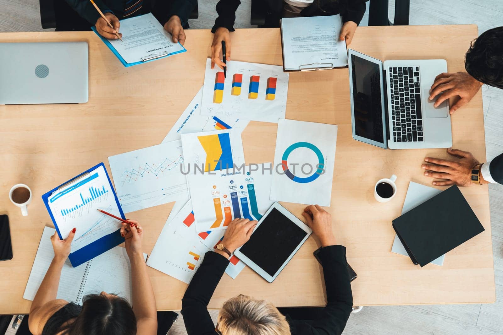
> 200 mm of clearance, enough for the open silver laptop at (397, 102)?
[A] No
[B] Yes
A
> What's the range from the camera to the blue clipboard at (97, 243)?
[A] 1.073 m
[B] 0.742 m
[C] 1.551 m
C
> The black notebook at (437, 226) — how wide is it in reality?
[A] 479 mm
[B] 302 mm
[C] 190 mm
C
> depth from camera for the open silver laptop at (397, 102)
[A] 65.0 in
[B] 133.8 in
A
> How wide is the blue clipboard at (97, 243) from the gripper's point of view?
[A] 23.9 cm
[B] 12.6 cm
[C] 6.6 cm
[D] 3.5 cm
A
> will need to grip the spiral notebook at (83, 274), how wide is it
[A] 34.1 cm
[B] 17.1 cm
A
